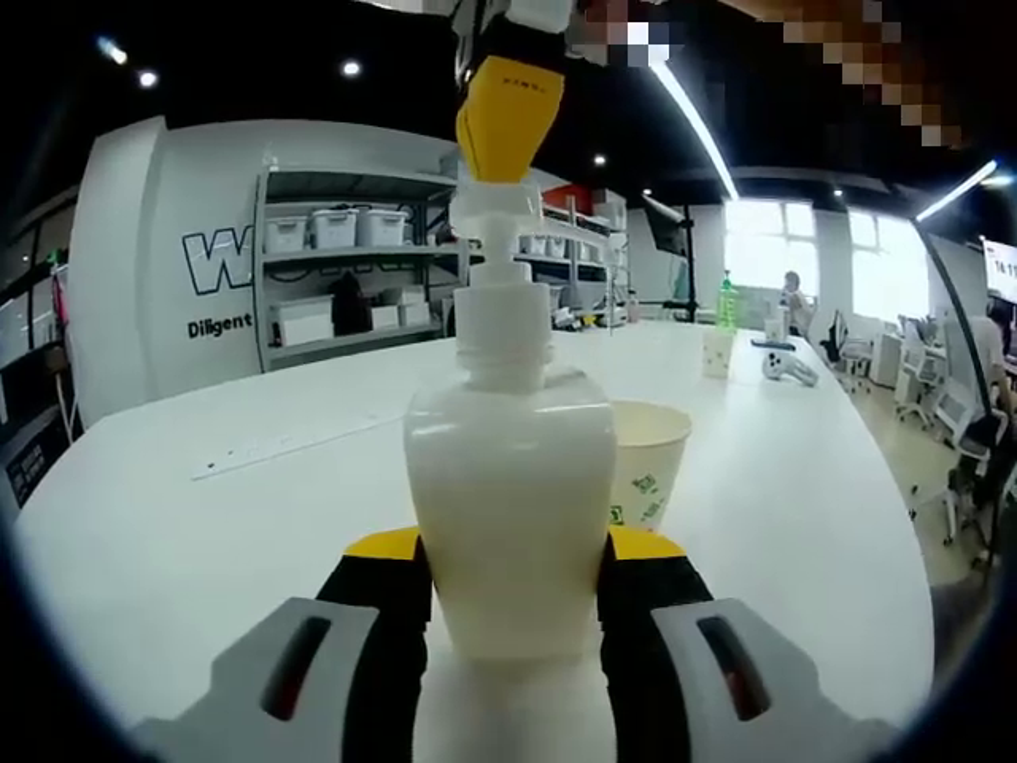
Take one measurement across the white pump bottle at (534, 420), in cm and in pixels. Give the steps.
True size: about 5.5 cm
Edges: (406, 420), (612, 420)
Size in pixels = 612 - 406 = 206 px
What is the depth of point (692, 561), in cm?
17.1
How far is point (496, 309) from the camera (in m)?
0.086
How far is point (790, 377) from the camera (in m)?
0.559
